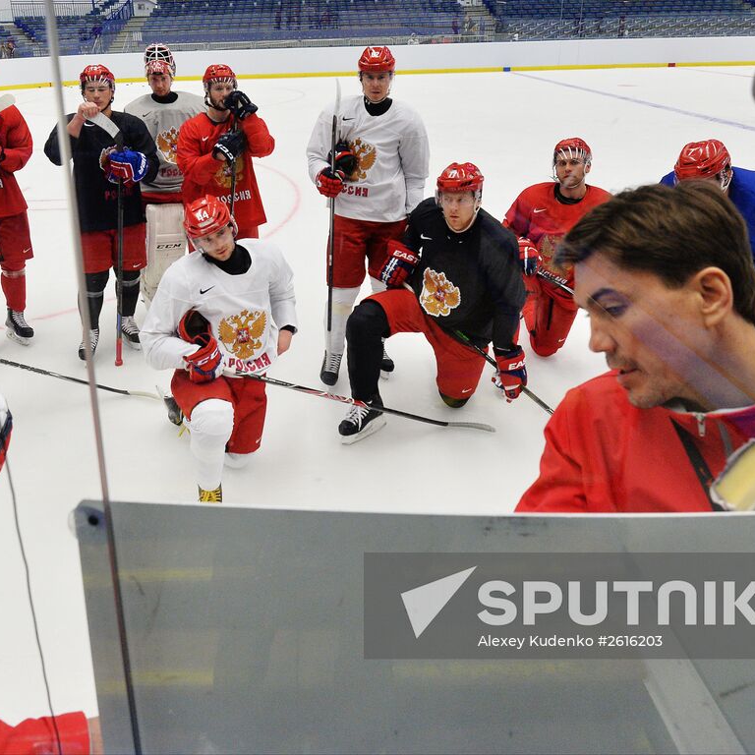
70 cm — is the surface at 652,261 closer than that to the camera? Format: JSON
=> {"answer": false}
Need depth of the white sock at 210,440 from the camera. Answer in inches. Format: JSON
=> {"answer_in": 118.1}
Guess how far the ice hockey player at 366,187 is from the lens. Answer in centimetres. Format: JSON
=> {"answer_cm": 437.3}
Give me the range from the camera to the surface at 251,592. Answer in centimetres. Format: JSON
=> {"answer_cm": 106.0}
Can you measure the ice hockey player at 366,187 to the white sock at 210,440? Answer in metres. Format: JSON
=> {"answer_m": 1.878}
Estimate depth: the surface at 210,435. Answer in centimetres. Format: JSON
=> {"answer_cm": 299.6}
